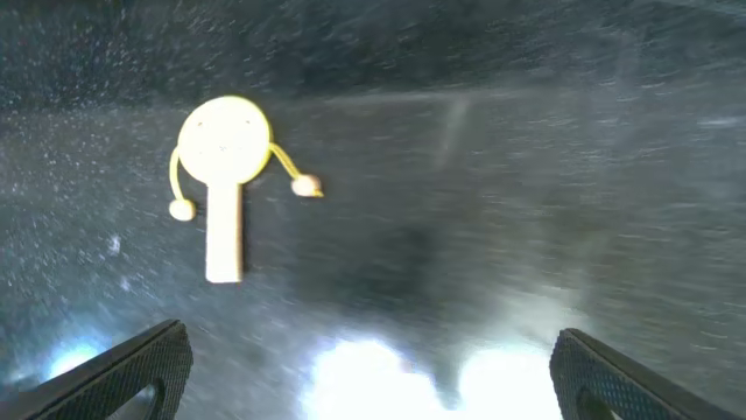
1. how far do the fingers have to go forward to get to the rattle drum at x=224, y=152
Measure in inches. Format: JSON
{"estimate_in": 4.6}
2. What's the sideways correction so the jaws line up with the rattle drum at x=224, y=152 (inches)? Format: JSON Count right as positive.
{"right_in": -3.1}
3. Relative to the claw's center line in the wrist camera, how far up or down is the rattle drum at x=224, y=152 (inches)? Format: JSON Count down as positive.
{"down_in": -0.3}
